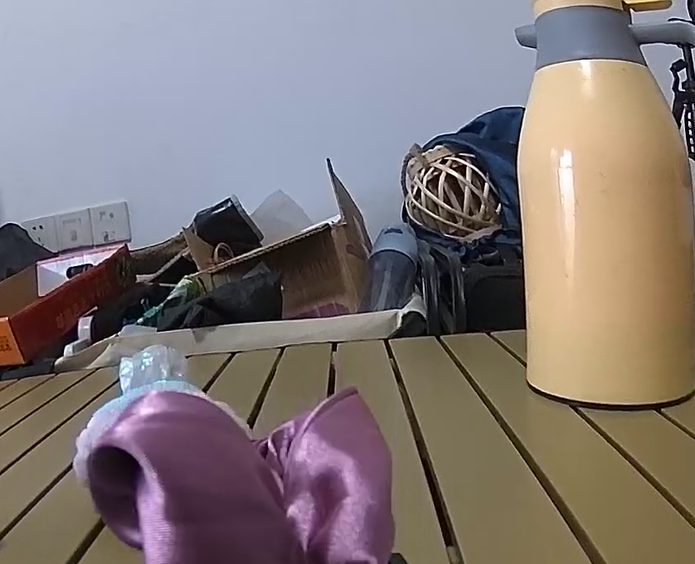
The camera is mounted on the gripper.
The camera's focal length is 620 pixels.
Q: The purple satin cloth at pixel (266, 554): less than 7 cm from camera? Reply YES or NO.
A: NO.
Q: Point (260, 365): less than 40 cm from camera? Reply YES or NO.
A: NO.
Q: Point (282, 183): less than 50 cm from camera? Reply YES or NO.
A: NO.
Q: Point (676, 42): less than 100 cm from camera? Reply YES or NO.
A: YES.
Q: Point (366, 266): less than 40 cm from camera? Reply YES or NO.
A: NO.
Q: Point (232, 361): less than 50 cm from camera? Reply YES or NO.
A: NO.
